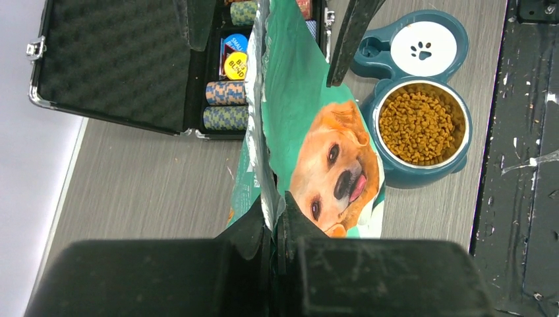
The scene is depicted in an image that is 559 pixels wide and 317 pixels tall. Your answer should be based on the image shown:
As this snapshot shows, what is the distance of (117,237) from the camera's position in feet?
1.699

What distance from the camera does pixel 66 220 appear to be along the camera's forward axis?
0.548 meters

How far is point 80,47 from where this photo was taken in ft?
1.198

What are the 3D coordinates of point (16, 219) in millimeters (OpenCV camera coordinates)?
(-472, 108, 506)

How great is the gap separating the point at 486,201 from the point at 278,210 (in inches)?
16.21

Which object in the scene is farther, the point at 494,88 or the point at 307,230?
the point at 494,88

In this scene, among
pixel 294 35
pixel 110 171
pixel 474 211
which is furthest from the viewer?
pixel 110 171

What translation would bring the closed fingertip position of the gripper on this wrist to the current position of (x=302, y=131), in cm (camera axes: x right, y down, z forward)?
(1.6, -3.4, 0.6)

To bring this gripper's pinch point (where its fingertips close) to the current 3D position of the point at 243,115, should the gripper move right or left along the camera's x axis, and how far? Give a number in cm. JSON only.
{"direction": "left", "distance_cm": 5.3}

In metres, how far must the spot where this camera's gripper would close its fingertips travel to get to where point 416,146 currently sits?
0.300

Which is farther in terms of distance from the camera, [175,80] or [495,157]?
[175,80]

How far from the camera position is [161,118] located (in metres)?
0.445

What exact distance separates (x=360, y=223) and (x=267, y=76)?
0.174 m

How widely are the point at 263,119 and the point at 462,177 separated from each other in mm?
412

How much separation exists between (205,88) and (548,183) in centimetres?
51.6

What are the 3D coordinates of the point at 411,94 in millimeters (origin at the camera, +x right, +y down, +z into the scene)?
(182, -89, 392)

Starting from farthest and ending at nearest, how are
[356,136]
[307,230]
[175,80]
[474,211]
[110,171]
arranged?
[110,171] > [175,80] > [474,211] > [356,136] > [307,230]

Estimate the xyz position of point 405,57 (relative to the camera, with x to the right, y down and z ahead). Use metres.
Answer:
(0.191, -0.154, 0.430)

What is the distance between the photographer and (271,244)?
0.087 metres

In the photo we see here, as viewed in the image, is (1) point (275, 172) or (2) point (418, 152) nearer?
(1) point (275, 172)

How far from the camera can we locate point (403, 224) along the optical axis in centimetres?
41.7

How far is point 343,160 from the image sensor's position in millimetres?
191

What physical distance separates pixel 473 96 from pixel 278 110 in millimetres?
421

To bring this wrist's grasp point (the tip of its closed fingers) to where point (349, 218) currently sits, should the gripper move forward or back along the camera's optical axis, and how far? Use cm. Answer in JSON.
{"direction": "forward", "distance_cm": 7.2}

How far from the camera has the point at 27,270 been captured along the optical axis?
21.20 inches

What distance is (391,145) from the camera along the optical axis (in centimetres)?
38.2

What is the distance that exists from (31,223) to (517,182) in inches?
32.06
